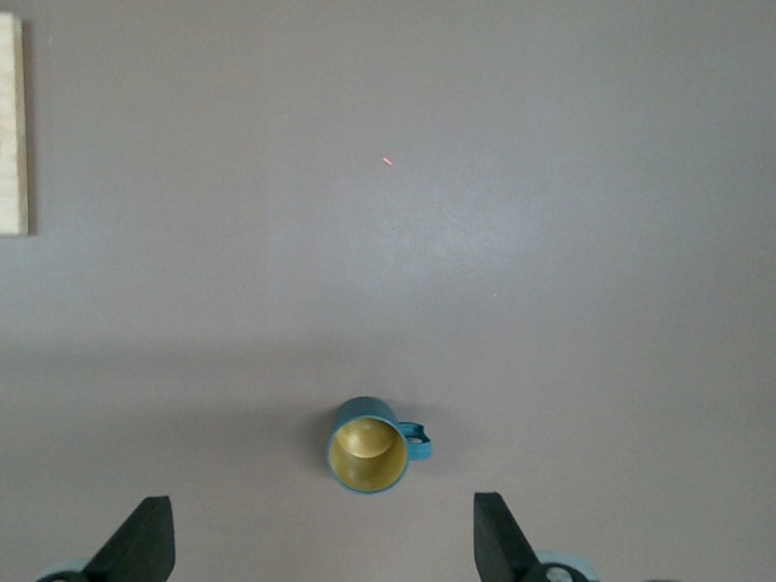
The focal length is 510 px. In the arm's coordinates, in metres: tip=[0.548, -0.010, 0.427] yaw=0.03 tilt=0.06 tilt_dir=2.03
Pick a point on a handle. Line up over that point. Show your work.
Handle: pixel (423, 441)
Spot straight below the gripper: (354, 345)
Gap right in the image ~ 0.074 m
Gap up in the image ~ -0.100 m
Image right, in the arm's axes = (cos(yaw), sin(yaw)) = (cos(0.03), sin(0.03)) = (1.000, 0.030)
Image up, in the arm's axes = (-sin(yaw), cos(yaw)) = (-0.030, 1.000)
Move = gap right * image right + gap up * image up = 0.074 * (1.000, 0.030) + (-0.100) * (-0.030, 1.000) = (0.077, -0.098) m
New position = tip + move = (0.548, -0.010) + (0.077, -0.098) = (0.625, -0.108) m
Length of the move = sqrt(0.077**2 + (-0.098)**2) = 0.125 m
Lined up before moving (within 0.02 m)? 0.125 >= 0.02, so no
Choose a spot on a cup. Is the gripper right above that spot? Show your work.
Cup: pixel (373, 446)
Spot straight below the gripper: (354, 345)
Gap right in the image ~ 0.020 m
Gap up in the image ~ -0.119 m
Image right, in the arm's axes = (cos(yaw), sin(yaw)) = (cos(0.03), sin(0.03)) = (1.000, 0.030)
Image up, in the arm's axes = (-sin(yaw), cos(yaw)) = (-0.030, 1.000)
Move = gap right * image right + gap up * image up = 0.020 * (1.000, 0.030) + (-0.119) * (-0.030, 1.000) = (0.024, -0.118) m
New position = tip + move = (0.548, -0.010) + (0.024, -0.118) = (0.572, -0.128) m
Length of the move = sqrt(0.024**2 + (-0.118)**2) = 0.120 m
Lined up (within 0.02 m)? 0.120 >= 0.02, so no
